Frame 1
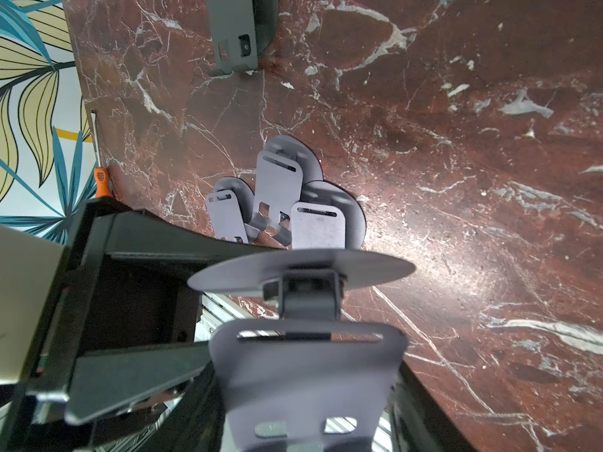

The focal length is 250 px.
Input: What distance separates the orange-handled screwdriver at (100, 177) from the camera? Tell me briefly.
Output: The orange-handled screwdriver at (100, 177) sits about 20.1 in away.
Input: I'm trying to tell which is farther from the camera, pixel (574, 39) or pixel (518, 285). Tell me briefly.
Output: Pixel (518, 285).
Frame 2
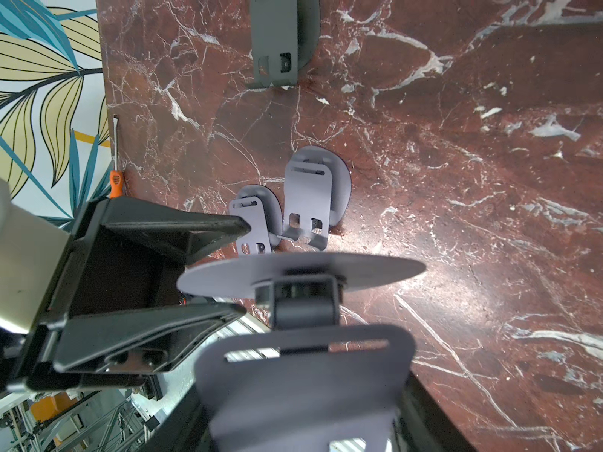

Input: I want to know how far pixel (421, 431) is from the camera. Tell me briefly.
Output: Around 2.6 in.
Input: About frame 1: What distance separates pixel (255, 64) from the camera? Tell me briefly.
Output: About 9.2 in from the camera.
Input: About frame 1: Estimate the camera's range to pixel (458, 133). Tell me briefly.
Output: Roughly 7.0 in from the viewpoint.
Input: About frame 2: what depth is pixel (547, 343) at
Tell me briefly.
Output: That's 8.0 in.
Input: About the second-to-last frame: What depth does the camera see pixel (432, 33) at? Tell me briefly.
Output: I'd estimate 6.7 in.
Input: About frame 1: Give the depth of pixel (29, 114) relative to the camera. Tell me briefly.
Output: Around 19.2 in.
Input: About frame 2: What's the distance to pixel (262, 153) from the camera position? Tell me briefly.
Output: Its depth is about 12.3 in.
